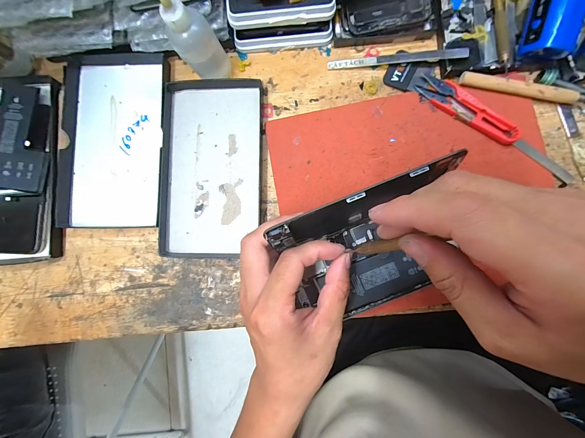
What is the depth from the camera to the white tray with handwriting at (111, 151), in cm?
28.0
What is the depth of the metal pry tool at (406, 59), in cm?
27.2
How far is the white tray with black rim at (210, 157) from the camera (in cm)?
27.8
